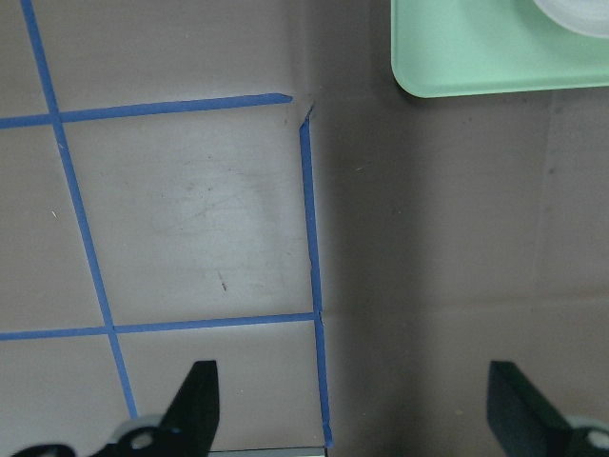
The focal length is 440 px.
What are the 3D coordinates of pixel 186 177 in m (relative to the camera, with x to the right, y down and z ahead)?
(-0.124, -0.051, 0.449)

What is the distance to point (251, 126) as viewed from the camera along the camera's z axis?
0.433 m

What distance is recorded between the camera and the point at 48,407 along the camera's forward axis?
545 mm

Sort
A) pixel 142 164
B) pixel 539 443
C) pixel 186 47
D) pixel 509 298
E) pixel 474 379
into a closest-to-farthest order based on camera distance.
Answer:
1. pixel 539 443
2. pixel 186 47
3. pixel 142 164
4. pixel 509 298
5. pixel 474 379

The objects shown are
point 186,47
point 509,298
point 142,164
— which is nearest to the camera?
point 186,47

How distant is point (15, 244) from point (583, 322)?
63.9 cm

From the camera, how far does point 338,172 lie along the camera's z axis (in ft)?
1.470

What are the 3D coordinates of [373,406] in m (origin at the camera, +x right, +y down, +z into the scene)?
(0.080, 0.220, 0.542)

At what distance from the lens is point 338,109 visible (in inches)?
16.84

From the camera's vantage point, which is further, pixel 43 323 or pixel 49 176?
pixel 43 323

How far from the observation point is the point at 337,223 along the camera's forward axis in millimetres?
465

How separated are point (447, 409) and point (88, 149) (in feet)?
1.663

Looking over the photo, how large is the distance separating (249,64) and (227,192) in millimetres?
128

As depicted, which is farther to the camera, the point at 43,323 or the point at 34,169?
the point at 43,323

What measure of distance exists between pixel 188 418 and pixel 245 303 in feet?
1.263

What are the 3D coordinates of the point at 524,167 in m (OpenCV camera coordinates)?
(0.219, -0.061, 0.445)

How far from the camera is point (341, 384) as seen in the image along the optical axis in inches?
20.93

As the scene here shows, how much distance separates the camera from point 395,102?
42.6 centimetres

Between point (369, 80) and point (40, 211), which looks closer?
point (369, 80)

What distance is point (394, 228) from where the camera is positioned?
46.7 centimetres

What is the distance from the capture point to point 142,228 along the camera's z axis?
46.7cm

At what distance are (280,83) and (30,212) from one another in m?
0.295

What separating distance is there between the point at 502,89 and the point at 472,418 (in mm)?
392
